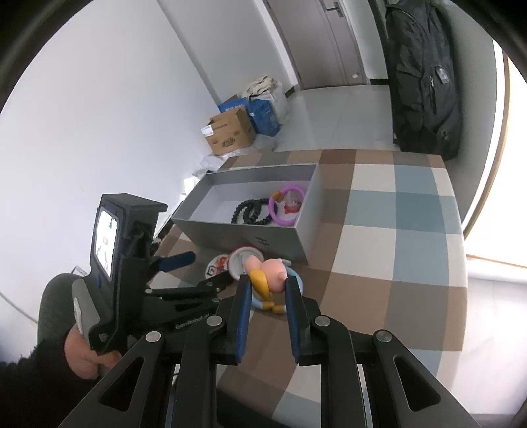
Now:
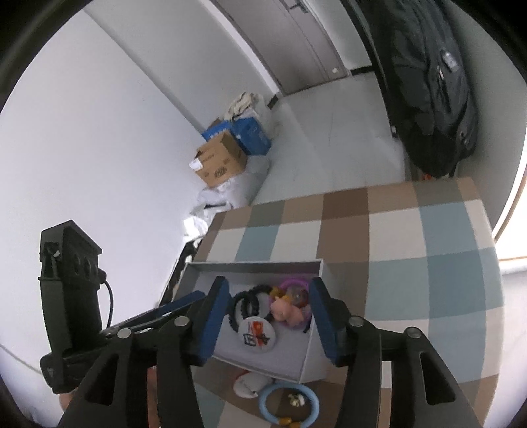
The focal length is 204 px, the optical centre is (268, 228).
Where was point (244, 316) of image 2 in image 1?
[245, 220]
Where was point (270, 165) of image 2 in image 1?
[275, 146]
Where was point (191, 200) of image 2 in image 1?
[195, 163]
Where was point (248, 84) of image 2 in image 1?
[270, 71]
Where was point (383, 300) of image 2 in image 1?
[359, 213]
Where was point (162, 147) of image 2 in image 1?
[179, 109]
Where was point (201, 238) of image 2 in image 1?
hidden
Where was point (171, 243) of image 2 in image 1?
[168, 199]
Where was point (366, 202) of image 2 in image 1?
[354, 157]
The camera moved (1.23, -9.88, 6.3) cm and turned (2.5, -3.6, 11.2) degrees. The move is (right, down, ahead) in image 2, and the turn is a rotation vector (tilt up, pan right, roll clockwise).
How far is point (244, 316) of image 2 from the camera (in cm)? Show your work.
In image 1: (245, 220)
Lens distortion: too large to triangulate
Depth ≈ 22.2 cm
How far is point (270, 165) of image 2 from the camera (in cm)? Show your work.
In image 1: (275, 146)
Lens distortion: too large to triangulate
Depth ≈ 124.5 cm
